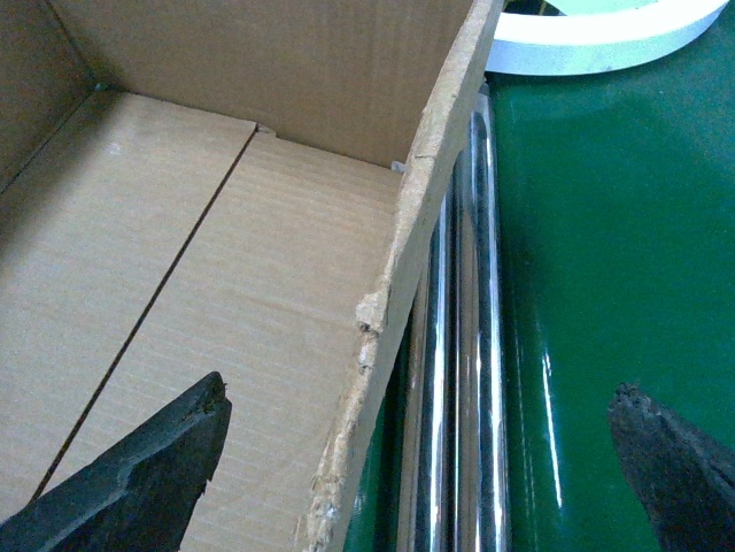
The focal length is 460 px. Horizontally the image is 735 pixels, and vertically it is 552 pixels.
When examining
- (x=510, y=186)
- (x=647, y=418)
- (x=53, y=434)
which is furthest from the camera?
(x=510, y=186)

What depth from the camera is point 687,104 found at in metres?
0.408

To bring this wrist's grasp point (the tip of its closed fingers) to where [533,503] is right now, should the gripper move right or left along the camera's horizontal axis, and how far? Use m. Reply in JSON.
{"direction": "right", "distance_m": 0.076}

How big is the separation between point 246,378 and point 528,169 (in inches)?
9.87

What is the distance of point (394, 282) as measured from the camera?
0.314 feet

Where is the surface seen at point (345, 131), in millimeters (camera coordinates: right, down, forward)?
(-22, -109, 325)

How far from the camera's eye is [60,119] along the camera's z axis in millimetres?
344

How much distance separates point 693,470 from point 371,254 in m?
0.244

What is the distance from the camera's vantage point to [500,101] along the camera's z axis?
0.378m

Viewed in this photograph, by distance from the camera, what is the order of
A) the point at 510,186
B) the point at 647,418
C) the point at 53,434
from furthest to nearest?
the point at 510,186 > the point at 53,434 > the point at 647,418

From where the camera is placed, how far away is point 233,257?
0.300 meters

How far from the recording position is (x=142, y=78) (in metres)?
0.347

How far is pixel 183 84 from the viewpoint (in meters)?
0.340

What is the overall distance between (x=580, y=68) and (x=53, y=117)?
0.436m

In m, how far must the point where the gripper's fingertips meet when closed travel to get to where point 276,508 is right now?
0.168

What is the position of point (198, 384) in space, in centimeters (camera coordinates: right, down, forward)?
(-3.6, 2.0, 9.3)

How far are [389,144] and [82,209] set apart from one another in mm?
215

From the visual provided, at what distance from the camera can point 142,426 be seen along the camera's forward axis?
0.081 meters

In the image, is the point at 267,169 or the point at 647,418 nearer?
the point at 647,418

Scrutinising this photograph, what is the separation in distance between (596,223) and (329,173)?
0.207 meters

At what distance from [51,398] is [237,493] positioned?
11.8cm

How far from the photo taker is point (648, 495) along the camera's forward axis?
0.290ft

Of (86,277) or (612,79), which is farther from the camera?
(612,79)

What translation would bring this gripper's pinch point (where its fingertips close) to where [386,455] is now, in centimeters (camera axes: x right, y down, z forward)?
(-0.4, 6.3, 13.1)

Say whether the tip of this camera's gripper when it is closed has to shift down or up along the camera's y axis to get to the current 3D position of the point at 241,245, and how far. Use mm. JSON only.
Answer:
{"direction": "up", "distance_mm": 49}

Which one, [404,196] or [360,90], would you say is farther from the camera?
[360,90]

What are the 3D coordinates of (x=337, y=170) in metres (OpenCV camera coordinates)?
(-0.029, -0.084, 0.338)
